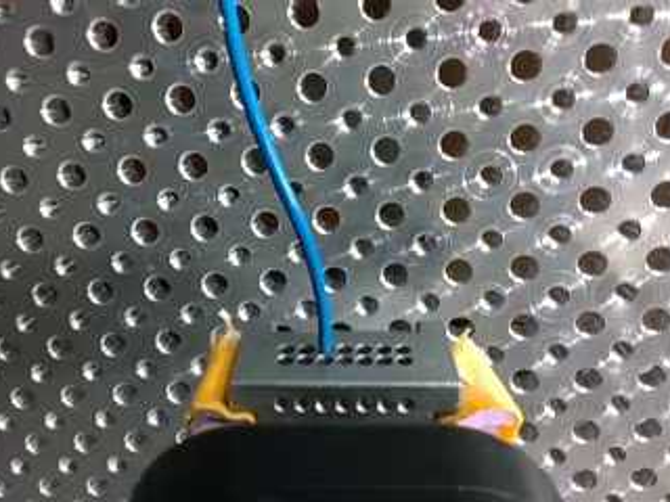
how far away is the spot at (367,155) from the camera in this shot
Answer in a sentence.
The camera depth at the spot at (367,155) is 7.5 inches.
I'm wondering how far the spot at (616,237) is from the spot at (400,256). Answer in a sentence.
The actual distance between the spot at (400,256) and the spot at (616,237) is close to 2.6 inches.
distance from camera to the spot at (400,256)? Answer in a sentence.
From where the picture was taken, the spot at (400,256) is about 7.9 inches away.
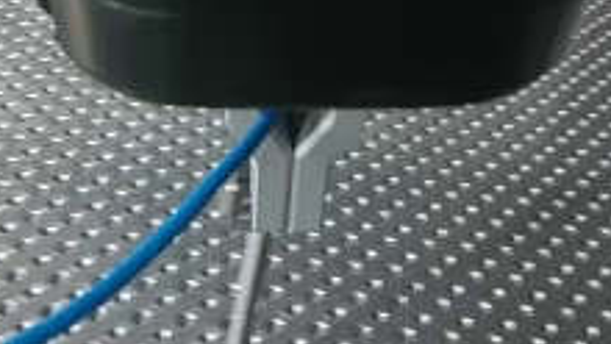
how far away is the post at (243,325) from the camera in this shot
Answer in a sentence.
The camera depth at the post at (243,325) is 12.3 inches.
I'm wondering how far the post at (243,325) is from the spot at (370,217). Answer in a sentence.
The actual distance between the spot at (370,217) and the post at (243,325) is close to 5.9 inches.
distance from camera to the spot at (370,217)? Answer in a sentence.
From where the picture was taken, the spot at (370,217) is about 17.7 inches away.
